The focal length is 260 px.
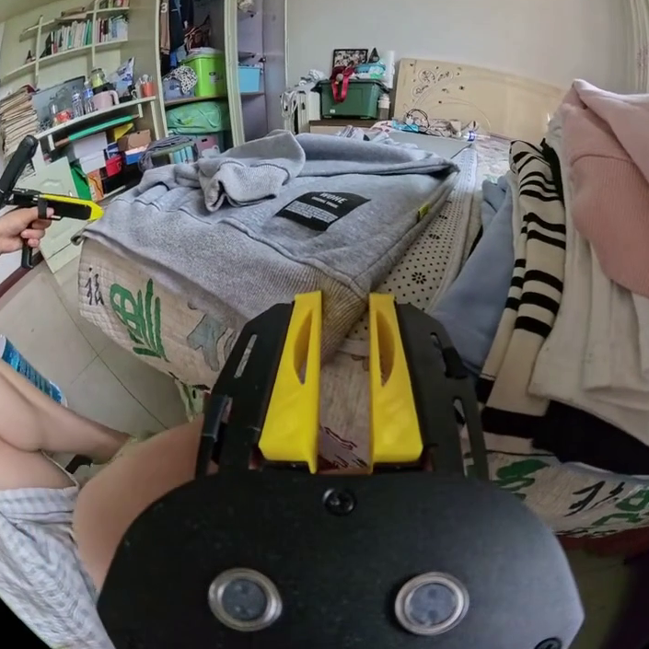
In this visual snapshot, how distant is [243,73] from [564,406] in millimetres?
3220

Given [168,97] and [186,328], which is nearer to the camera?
[186,328]

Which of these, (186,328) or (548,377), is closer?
(548,377)

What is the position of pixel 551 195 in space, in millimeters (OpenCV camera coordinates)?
(222, -121, 172)

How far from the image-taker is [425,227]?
240mm

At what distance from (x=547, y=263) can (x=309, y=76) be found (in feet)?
8.387

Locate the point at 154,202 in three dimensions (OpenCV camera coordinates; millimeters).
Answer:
(-234, -158, 285)

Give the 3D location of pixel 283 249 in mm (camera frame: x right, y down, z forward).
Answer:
(-35, -62, 210)

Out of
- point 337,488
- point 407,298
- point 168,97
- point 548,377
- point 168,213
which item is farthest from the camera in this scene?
point 168,97

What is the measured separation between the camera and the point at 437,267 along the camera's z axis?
0.650 feet

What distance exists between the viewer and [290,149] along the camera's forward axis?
387 millimetres

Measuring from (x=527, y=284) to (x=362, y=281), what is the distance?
11.4 cm

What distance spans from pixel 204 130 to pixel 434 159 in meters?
2.512

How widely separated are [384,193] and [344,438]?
262 mm

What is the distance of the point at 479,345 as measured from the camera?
14.8cm

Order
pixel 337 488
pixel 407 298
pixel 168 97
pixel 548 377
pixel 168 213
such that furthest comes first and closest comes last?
pixel 168 97 → pixel 168 213 → pixel 407 298 → pixel 548 377 → pixel 337 488

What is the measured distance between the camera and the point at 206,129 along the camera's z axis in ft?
6.134

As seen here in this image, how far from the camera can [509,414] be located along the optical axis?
12.0 cm

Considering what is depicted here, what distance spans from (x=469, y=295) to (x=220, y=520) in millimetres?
178

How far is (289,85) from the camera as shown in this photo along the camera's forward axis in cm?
191.2

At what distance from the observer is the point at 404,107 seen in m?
1.700

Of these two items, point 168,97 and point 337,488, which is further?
point 168,97

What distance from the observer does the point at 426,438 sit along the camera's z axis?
0.063m
